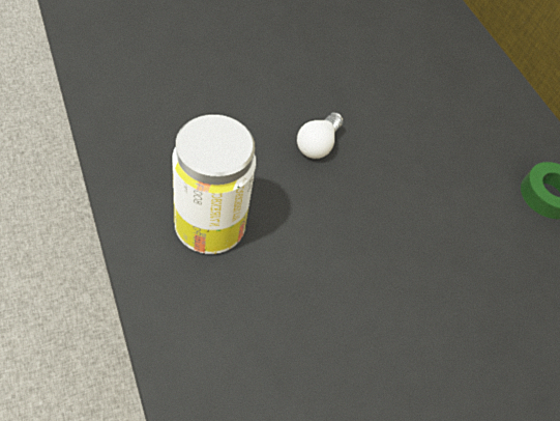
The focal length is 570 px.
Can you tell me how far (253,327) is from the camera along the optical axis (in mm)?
478

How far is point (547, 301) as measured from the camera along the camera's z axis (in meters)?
0.53

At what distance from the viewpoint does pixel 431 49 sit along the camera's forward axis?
2.335 ft

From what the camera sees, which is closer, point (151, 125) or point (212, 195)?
point (212, 195)

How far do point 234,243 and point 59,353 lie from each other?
0.99 m

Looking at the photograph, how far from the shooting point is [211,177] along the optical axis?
41.5 cm

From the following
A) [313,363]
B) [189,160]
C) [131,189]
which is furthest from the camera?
[131,189]

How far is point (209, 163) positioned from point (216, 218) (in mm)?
57

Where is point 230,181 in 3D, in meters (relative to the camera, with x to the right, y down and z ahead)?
(-0.037, -0.021, 0.424)

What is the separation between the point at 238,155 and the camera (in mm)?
424

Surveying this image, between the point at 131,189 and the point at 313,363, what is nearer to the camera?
the point at 313,363

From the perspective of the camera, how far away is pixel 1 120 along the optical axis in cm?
166.0

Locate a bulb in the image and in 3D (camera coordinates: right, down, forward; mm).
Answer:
(319, 136), at (38, -73, 560)

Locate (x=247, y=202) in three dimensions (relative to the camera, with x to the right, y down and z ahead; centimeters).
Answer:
(-2.7, -0.6, 47.3)

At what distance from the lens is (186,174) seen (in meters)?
0.43

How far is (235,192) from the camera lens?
1.426 feet

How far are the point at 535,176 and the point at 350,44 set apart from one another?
0.873 ft

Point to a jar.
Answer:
(212, 183)

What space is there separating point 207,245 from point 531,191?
0.34 meters
